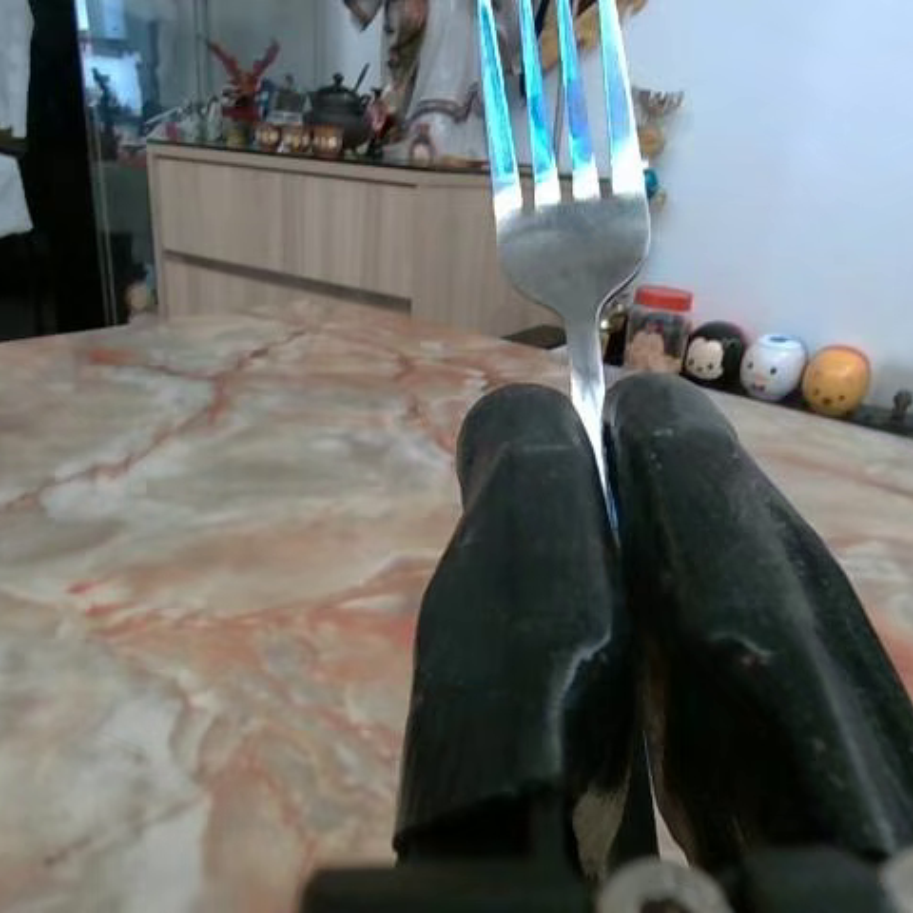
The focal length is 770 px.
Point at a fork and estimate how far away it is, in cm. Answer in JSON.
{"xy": [573, 252], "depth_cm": 10.8}
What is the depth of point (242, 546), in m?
0.389
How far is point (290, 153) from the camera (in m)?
1.152
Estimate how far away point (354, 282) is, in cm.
108.5
